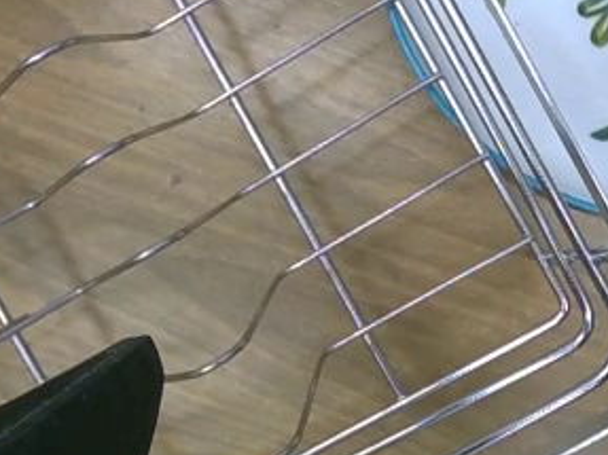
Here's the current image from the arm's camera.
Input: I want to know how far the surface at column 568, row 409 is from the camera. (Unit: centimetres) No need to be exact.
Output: around 29 centimetres
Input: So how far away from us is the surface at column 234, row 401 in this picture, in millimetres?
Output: around 318 millimetres
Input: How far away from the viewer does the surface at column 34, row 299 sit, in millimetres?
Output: around 335 millimetres
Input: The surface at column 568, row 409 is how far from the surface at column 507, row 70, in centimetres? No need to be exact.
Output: around 12 centimetres
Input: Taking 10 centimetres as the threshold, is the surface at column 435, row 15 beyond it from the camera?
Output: yes
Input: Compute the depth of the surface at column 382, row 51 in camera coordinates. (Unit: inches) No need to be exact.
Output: around 12 inches
